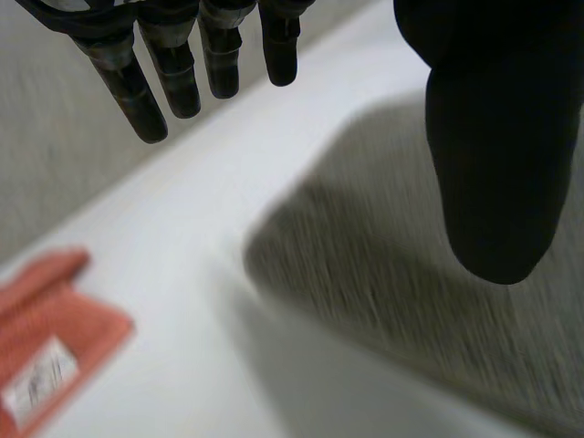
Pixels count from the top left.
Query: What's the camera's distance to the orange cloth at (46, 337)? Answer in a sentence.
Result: The orange cloth at (46, 337) lies at roughly 29.8 centimeters from the camera.
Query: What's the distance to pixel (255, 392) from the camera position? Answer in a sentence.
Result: Pixel (255, 392) has a depth from the camera of 18.8 centimeters.
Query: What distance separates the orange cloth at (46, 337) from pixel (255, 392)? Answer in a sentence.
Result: The distance of the orange cloth at (46, 337) from pixel (255, 392) is about 21.7 centimeters.
